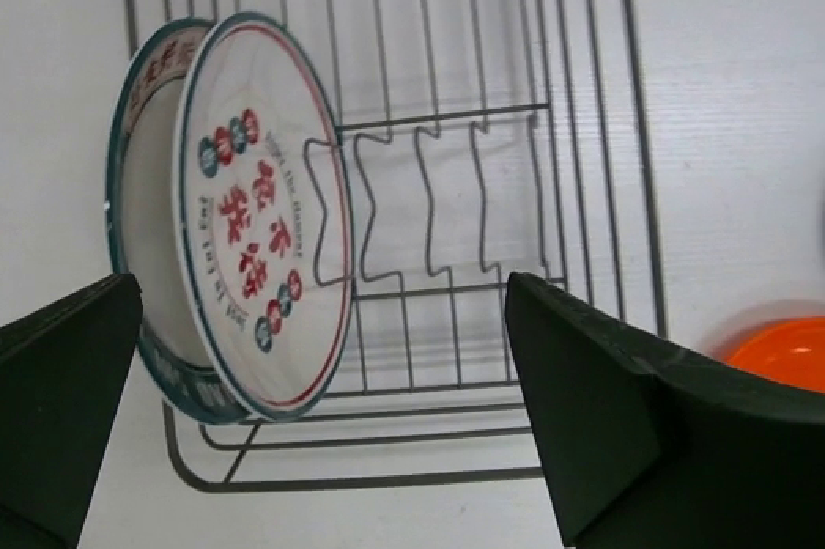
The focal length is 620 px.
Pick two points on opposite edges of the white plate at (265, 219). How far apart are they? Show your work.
Actual span ≈ 18.7 cm
Edges: (246, 12), (279, 418)
Span in the image = sqrt((279 - 246)^2 + (418 - 12)^2) = 407 px
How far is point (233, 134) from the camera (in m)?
0.299
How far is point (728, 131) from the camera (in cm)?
39.3
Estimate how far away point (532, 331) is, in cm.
13.0
